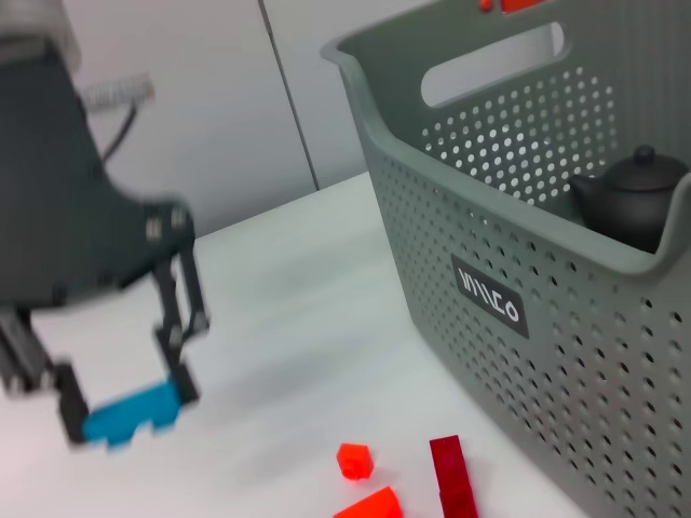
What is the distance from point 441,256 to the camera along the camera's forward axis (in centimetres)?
31.6

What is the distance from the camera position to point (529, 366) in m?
0.276

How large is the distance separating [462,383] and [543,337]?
13.1 centimetres

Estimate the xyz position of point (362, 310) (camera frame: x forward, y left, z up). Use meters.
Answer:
(0.485, -0.008, -0.035)

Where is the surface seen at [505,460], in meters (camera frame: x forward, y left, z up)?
(0.334, -0.078, -0.100)

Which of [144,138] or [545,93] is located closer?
[545,93]

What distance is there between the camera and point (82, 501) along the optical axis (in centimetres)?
39.0

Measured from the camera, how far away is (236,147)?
0.682 meters

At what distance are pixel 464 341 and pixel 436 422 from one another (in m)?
0.061

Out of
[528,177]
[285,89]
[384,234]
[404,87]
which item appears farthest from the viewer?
[285,89]

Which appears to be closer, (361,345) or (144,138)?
(361,345)

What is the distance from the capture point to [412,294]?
402 millimetres

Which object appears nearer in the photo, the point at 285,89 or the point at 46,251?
the point at 46,251

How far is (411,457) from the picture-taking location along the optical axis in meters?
0.352

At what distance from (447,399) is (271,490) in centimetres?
11.1

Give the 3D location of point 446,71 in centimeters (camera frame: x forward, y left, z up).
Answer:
(73.1, -10.5, 21.3)

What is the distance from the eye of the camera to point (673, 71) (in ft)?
1.481

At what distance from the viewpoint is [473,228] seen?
26.7cm

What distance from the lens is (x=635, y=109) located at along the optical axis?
1.557 ft

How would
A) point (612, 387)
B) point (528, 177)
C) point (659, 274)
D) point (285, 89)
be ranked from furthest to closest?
point (285, 89) > point (528, 177) > point (612, 387) > point (659, 274)

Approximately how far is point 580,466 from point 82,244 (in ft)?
0.739

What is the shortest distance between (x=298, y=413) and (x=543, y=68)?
283 mm

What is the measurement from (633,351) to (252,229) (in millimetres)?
501
